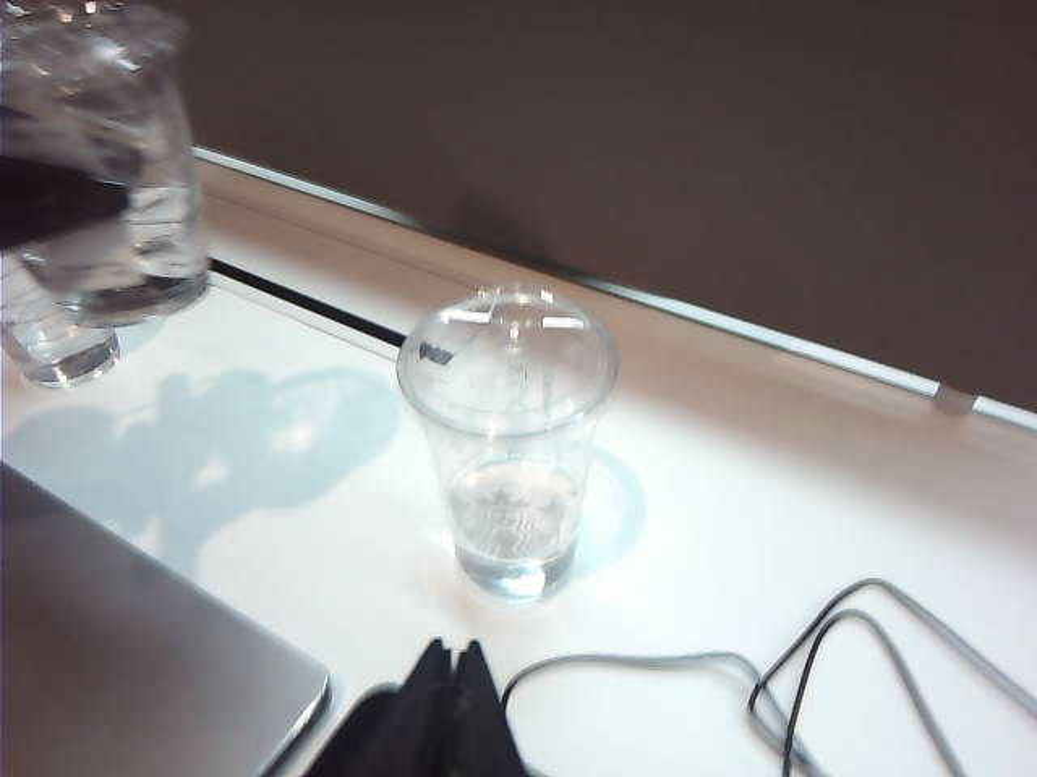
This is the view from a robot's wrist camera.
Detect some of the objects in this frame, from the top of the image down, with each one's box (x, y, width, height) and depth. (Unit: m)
clear drinking glass: [0, 0, 207, 325], 0.242 m
clear drinking glass: [0, 256, 118, 131], 0.492 m
clear plastic cup: [397, 287, 222, 314], 0.302 m
silver laptop: [0, 466, 327, 311], 0.349 m
gray cable: [502, 578, 535, 199], 0.337 m

